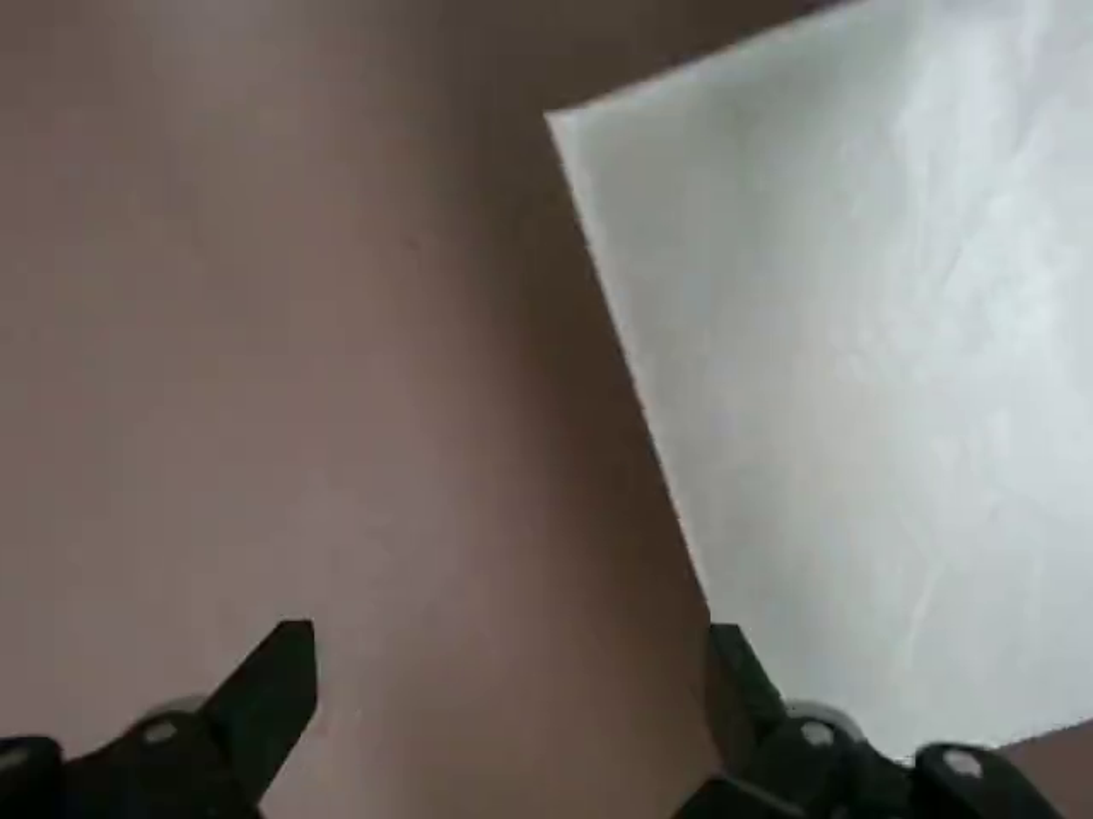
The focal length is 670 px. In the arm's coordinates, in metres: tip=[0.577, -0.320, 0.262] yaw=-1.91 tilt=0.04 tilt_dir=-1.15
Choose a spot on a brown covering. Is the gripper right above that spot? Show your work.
Brown covering: pixel (274, 342)
Going straight down, the gripper lands at: (530, 459)
Error right in the picture ≈ -0.158 m
Error up in the picture ≈ 0.074 m
Picture right, in the arm's axes = (cos(yaw), sin(yaw)) = (cos(-1.91), sin(-1.91)) = (-0.333, -0.943)
Picture up, in the arm's axes = (-sin(yaw), cos(yaw)) = (0.943, -0.333)
Move = error right × picture right + error up × picture up = -0.158 × (-0.333, -0.943) + 0.074 × (0.943, -0.333) = (0.122, 0.124) m
New position = tip + move = (0.577, -0.320) + (0.122, 0.124) = (0.699, -0.196) m
Distance to move = √(0.122² + 0.124²) = 0.174 m
Lined up (within 0.02 m)? 0.174 ≥ 0.02, so no
